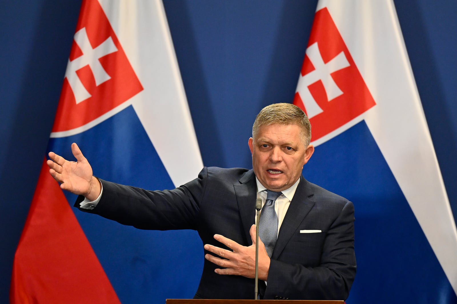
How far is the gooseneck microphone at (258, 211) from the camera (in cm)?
769.0
